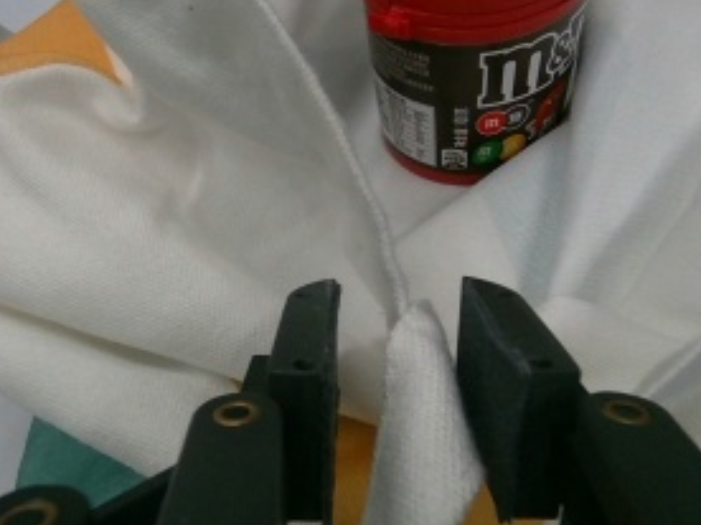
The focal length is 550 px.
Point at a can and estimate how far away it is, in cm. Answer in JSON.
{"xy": [471, 46], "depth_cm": 14.2}
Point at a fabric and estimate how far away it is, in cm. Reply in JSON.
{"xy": [107, 204], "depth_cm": 9.9}
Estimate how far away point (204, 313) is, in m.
0.094
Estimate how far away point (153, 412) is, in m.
0.094
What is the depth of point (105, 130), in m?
0.121
